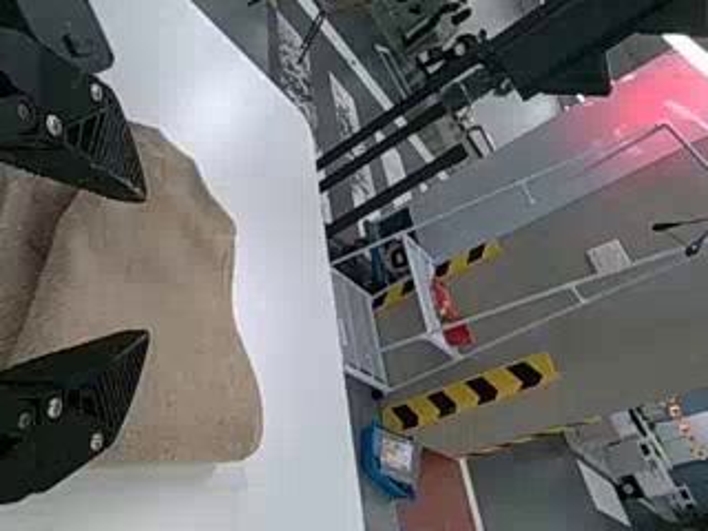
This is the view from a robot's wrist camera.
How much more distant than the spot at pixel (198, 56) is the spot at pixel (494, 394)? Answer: 1.47 m.
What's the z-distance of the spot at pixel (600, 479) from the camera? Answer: 6.48 m.
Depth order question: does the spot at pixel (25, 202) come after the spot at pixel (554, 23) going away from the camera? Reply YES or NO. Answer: NO.
